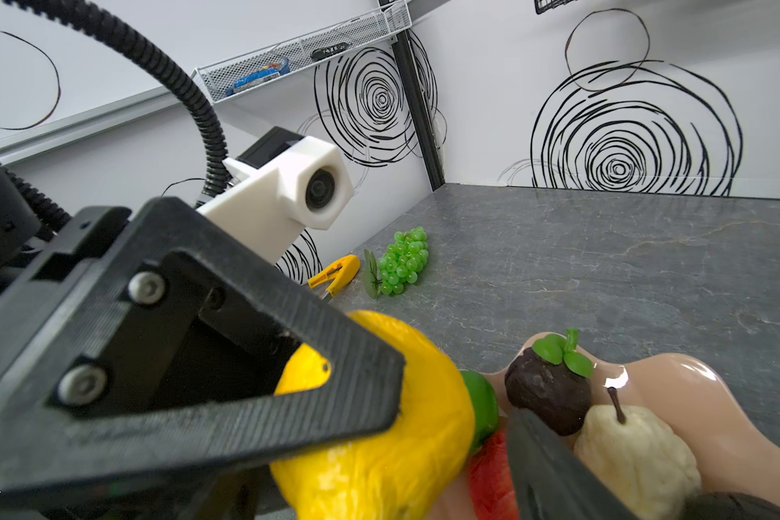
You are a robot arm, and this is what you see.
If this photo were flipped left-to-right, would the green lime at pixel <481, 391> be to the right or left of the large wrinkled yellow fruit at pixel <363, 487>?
left
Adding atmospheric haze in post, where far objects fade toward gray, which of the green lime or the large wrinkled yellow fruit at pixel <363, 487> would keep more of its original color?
the large wrinkled yellow fruit
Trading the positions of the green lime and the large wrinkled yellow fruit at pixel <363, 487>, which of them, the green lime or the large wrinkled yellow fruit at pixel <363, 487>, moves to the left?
the green lime
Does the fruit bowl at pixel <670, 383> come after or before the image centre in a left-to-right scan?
after
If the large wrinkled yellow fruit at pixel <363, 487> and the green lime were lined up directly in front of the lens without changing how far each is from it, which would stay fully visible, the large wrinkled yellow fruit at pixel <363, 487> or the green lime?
the large wrinkled yellow fruit
